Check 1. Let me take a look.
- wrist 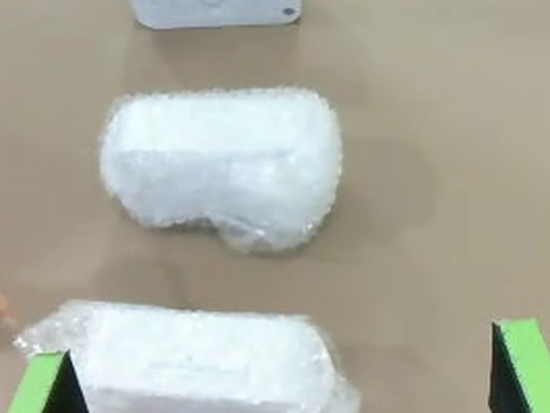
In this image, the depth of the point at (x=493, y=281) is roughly forty-nine centimetres.
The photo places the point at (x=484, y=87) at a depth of fifty-six centimetres.
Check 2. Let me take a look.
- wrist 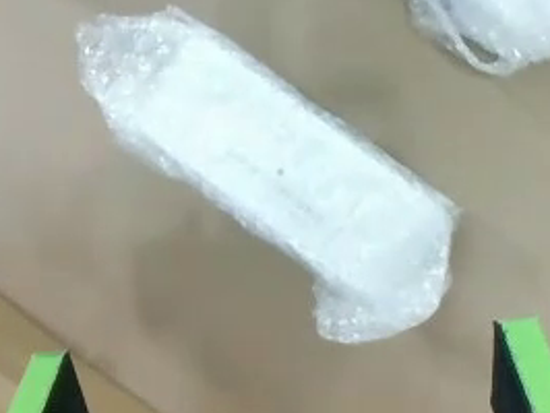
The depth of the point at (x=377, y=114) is thirty-seven centimetres.
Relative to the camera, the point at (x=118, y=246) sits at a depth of thirty-nine centimetres.
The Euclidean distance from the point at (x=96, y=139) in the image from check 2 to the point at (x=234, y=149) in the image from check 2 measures twelve centimetres.
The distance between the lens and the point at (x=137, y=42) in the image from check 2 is thirty centimetres.
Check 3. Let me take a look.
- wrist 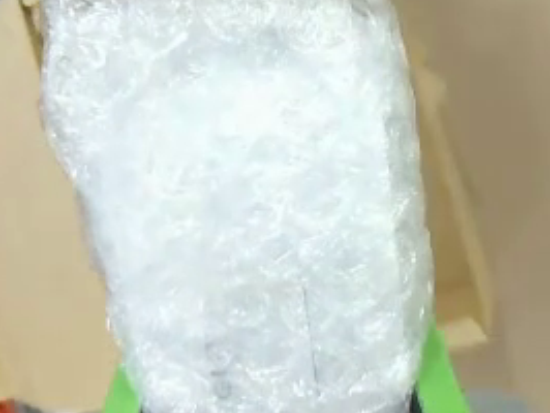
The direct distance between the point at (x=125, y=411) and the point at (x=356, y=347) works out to four centimetres.
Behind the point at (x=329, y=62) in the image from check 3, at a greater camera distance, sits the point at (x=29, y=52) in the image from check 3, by twenty-eight centimetres.
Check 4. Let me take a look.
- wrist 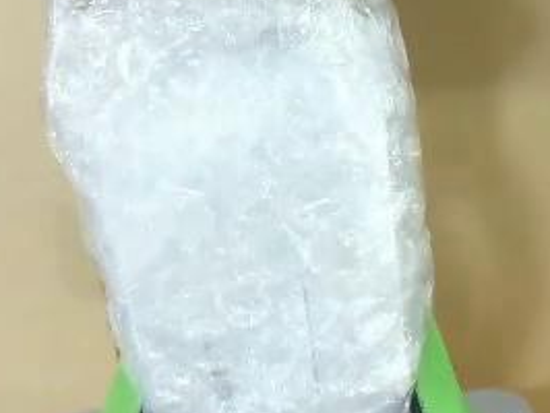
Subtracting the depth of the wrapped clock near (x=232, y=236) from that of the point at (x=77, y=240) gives eleven centimetres.
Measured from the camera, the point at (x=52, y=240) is twenty-two centimetres away.
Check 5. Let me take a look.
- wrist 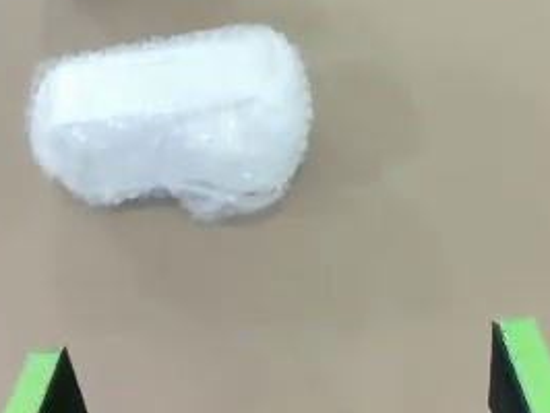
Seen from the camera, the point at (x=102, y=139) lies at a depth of thirty-nine centimetres.
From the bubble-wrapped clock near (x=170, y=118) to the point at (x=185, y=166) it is three centimetres.
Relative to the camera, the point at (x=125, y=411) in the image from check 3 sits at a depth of twelve centimetres.
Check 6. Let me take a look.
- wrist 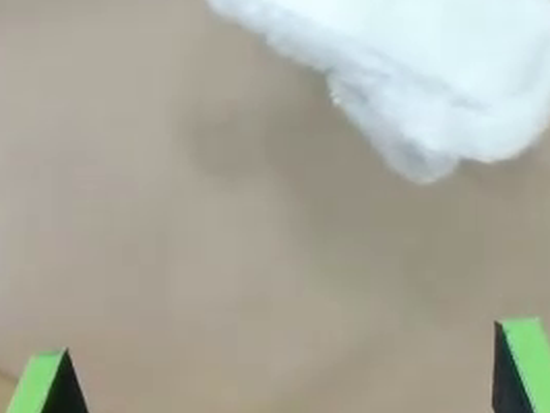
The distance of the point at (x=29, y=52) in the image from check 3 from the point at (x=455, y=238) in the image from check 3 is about twenty-four centimetres.
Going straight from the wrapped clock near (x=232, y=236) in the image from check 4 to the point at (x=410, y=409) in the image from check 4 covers four centimetres.
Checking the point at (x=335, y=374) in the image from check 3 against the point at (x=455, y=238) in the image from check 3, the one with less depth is the point at (x=335, y=374) in the image from check 3.
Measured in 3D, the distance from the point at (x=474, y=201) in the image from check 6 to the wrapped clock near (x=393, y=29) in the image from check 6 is twelve centimetres.
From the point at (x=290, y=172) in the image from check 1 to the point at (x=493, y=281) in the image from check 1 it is sixteen centimetres.
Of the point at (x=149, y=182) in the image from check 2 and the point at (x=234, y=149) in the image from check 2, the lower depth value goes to the point at (x=234, y=149) in the image from check 2.
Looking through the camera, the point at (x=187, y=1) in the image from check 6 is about thirty-seven centimetres away.
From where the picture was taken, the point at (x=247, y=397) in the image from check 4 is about twelve centimetres away.
